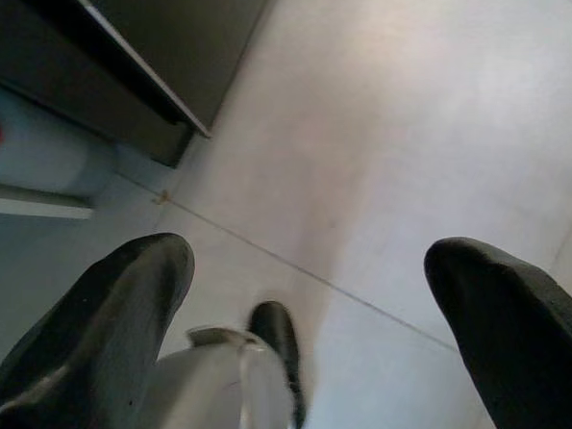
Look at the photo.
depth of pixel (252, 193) The camera is 24.2 in from pixel (252, 193).
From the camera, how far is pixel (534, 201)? About 23.1 in from the camera.
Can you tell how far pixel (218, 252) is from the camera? 24.3 in from the camera.
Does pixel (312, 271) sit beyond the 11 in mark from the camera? yes
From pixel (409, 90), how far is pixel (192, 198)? ~15.1 in
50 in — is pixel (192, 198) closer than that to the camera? yes
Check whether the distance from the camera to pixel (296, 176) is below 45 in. yes
